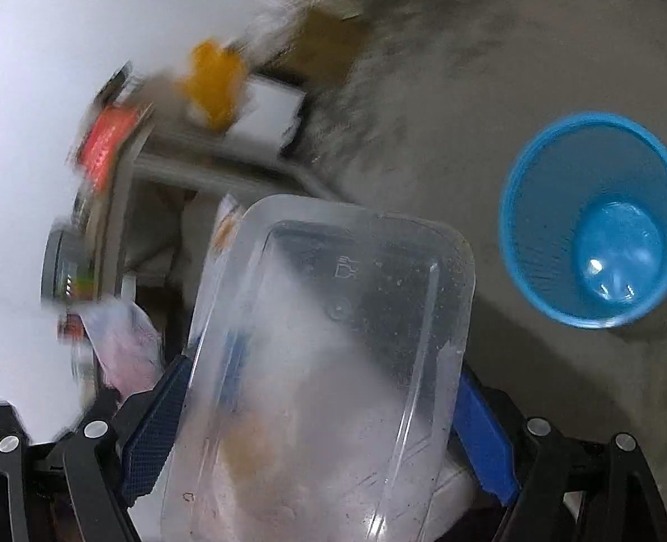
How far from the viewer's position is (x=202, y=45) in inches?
53.71

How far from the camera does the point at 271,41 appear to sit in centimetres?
114.8

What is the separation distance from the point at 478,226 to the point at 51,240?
113.0 centimetres

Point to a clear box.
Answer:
(319, 391)

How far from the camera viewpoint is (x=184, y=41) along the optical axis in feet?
4.939

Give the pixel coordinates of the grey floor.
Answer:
(571, 37)

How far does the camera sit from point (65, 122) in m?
1.417

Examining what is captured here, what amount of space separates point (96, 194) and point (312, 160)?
890 mm

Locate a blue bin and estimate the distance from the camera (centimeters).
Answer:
(594, 217), 44.9 centimeters

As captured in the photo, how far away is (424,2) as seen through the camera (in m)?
0.880

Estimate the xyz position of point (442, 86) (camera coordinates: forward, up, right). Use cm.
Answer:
(80.4, 49.4, 30.0)

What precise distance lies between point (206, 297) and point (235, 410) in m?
0.505

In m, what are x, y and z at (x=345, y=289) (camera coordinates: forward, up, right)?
(0.112, -0.006, 0.004)

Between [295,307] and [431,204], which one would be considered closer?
[295,307]

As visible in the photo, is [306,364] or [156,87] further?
[156,87]

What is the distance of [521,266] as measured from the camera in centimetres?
37.4

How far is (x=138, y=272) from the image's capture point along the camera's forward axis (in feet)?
6.486

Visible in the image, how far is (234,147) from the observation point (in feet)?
4.984

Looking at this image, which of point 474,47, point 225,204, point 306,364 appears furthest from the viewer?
point 474,47

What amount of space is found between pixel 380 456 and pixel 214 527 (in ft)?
0.208
